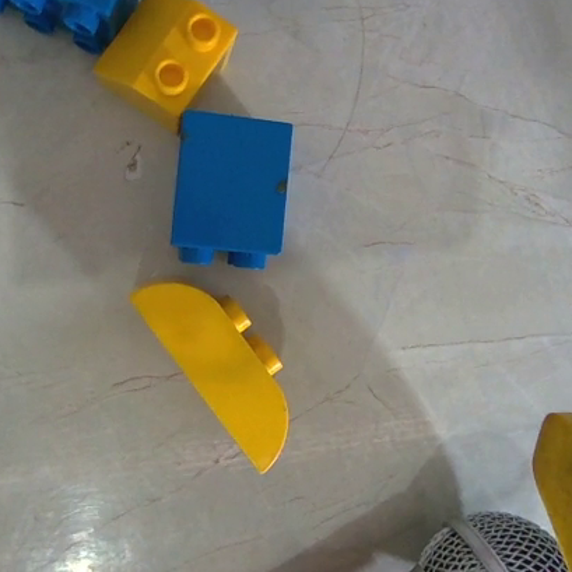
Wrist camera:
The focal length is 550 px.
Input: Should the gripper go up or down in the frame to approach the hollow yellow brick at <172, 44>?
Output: Up
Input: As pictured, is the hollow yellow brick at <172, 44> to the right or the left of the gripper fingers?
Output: Left
